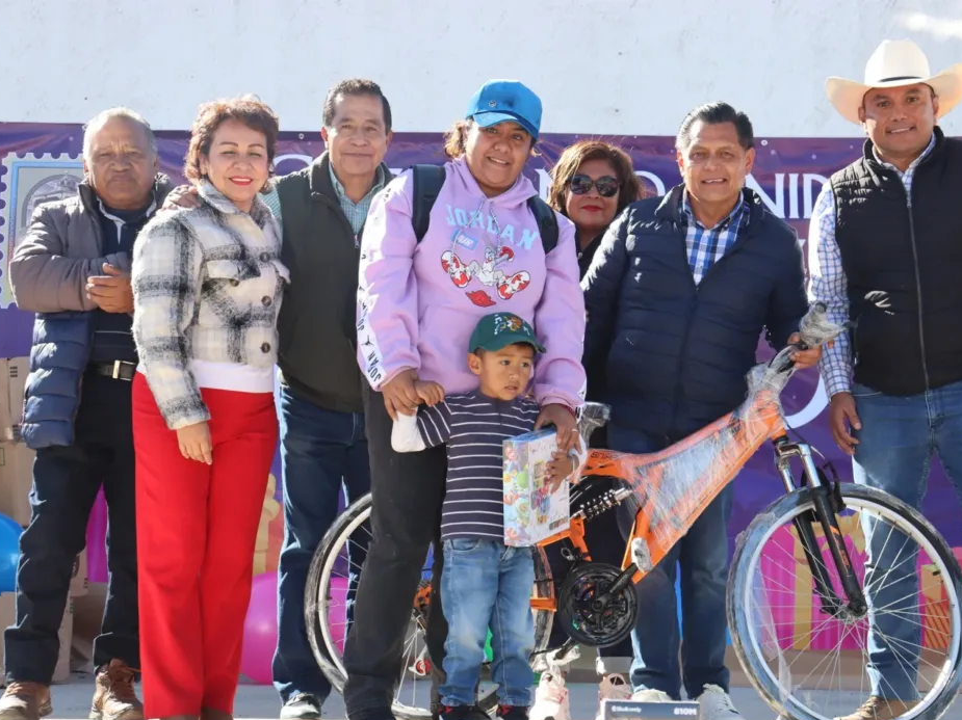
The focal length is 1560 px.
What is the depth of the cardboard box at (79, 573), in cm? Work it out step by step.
Endpoints: (82, 549), (81, 596)
Actual size ≈ 17.8 cm
Apparent size = √((82 − 81)² + (596 − 549)²) = 47 px
Depth = focal length × actual size ÷ apparent size = 1560 × 17.8 ÷ 47 = 590.8 cm
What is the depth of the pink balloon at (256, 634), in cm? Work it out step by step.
Endpoints: (266, 572), (256, 683)
Actual size ≈ 39.7 cm
Apparent size = √((266 − 256)² + (683 − 572)²) = 111 px
Depth = focal length × actual size ÷ apparent size = 1560 × 39.7 ÷ 111 = 557.9 cm
